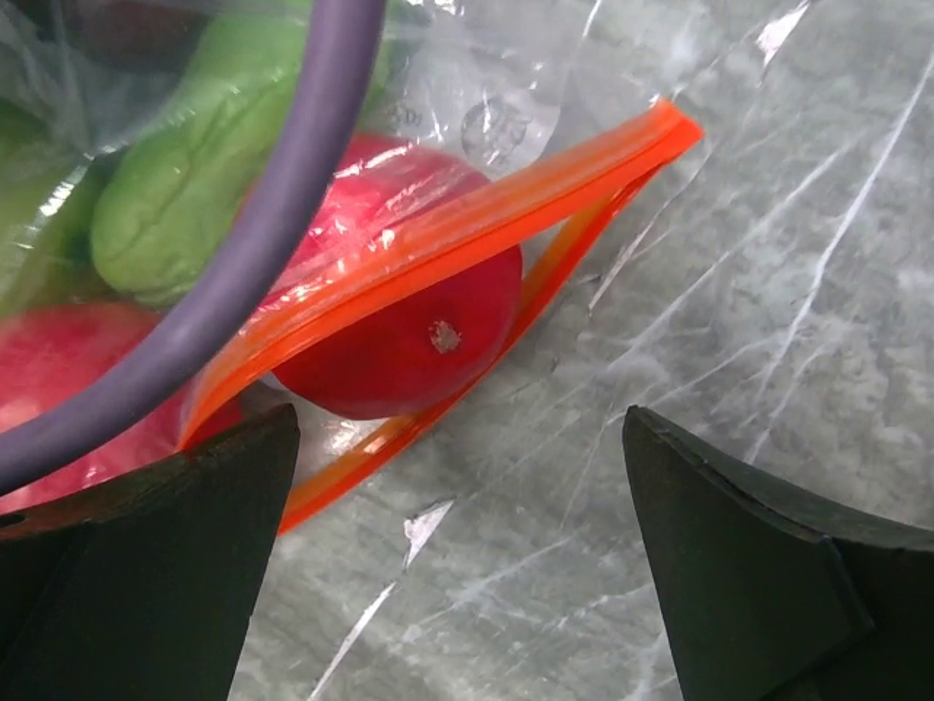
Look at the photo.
**Question:** Scanning the photo from the right edge inward, does the red fruit seen at <396, 343> show up later than the green fruit seen at <183, 197>?
**Answer:** no

**Question:** If something is placed just left of the green fruit seen at <183, 197> in the picture, is it on the side of the green fruit seen at <183, 197> that faces the red fruit seen at <396, 343>?
**Answer:** no

